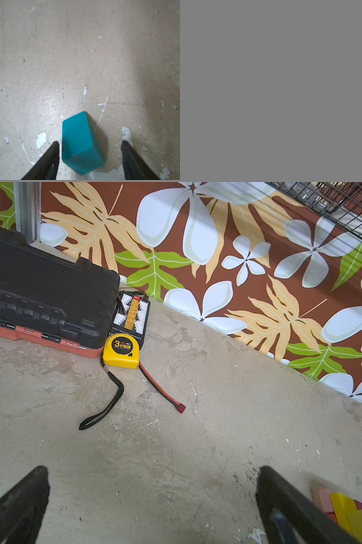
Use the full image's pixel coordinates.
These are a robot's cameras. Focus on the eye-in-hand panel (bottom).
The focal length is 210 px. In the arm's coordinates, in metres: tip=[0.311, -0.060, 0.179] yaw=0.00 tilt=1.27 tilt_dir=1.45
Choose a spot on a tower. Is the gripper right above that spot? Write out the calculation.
Tower: pixel (361, 516)
Spot straight below the gripper: (85, 538)
Error right in the image ≈ 0.329 m
Error up in the image ≈ 0.024 m
Image right, in the arm's axes = (cos(yaw), sin(yaw)) = (cos(0.00), sin(0.00)) = (1.000, 0.000)
Image up, in the arm's axes = (-sin(yaw), cos(yaw)) = (0.000, 1.000)
Move = error right * image right + error up * image up = 0.329 * (1.000, 0.000) + 0.024 * (0.000, 1.000) = (0.329, 0.024) m
Target = tip + move = (0.311, -0.060) + (0.329, 0.024) = (0.640, -0.036) m
Distance to move = sqrt(0.329^2 + 0.024^2) = 0.330 m
Lined up (within 0.02 m)? 0.330 >= 0.02, so no
